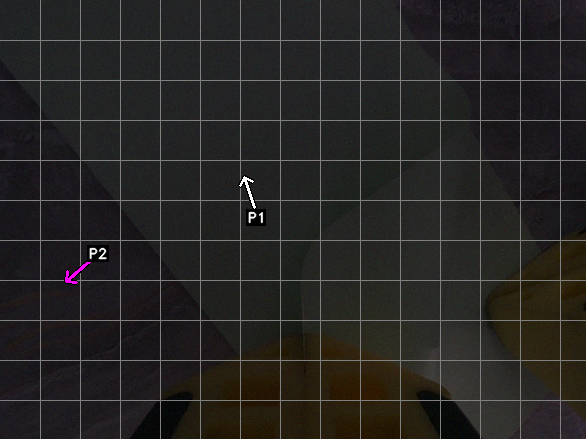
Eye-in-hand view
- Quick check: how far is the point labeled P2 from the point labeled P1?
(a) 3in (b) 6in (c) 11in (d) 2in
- (d)
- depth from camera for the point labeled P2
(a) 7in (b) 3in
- (b)
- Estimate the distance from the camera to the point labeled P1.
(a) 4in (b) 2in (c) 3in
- (a)
